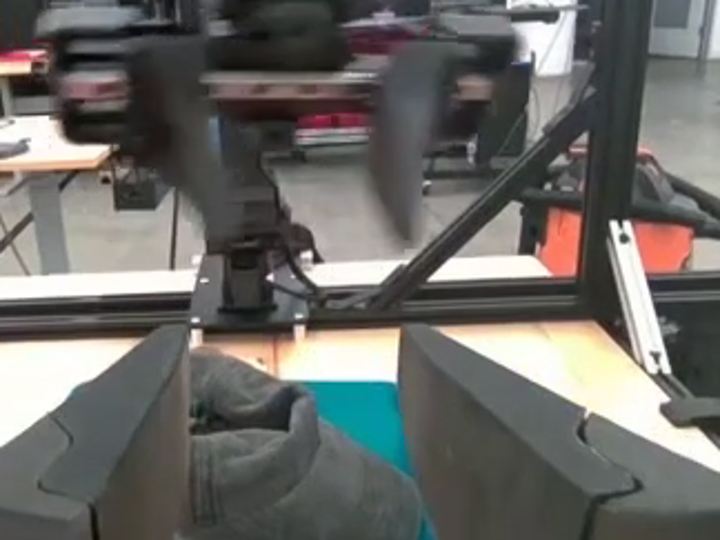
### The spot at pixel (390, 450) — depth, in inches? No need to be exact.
21 in

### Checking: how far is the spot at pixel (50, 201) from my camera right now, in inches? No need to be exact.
98 in

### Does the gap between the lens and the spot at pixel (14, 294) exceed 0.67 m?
Yes

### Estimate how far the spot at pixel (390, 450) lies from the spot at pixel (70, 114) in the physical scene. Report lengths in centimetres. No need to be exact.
37 cm

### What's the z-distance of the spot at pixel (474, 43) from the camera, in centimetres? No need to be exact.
29 cm

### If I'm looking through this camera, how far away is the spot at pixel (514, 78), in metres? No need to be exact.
0.31 m

